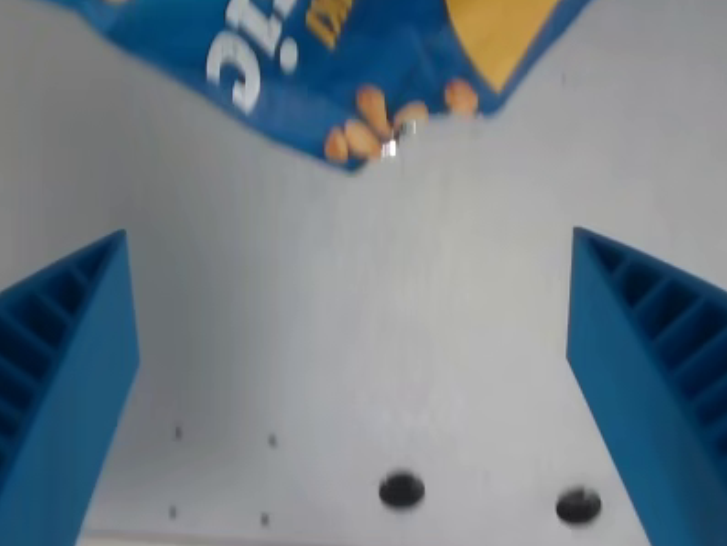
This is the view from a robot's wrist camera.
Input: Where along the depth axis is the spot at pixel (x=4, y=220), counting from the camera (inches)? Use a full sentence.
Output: In camera coordinates, the spot at pixel (x=4, y=220) has a depth of 15 inches.
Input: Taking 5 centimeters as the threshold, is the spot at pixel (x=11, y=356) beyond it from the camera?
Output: yes
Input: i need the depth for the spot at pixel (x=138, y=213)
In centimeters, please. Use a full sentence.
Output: Relative to the camera, the spot at pixel (x=138, y=213) sits at a depth of 39 centimeters.
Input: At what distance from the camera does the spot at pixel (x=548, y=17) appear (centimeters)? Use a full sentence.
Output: The distance between the lens and the spot at pixel (x=548, y=17) is 33 centimeters.
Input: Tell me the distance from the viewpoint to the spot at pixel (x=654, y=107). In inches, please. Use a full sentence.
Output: Measured from the camera, the spot at pixel (x=654, y=107) is 15 inches away.
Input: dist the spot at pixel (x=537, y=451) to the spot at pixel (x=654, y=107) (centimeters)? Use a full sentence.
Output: Measured point to point, the spot at pixel (x=537, y=451) and the spot at pixel (x=654, y=107) are 14 centimeters apart.
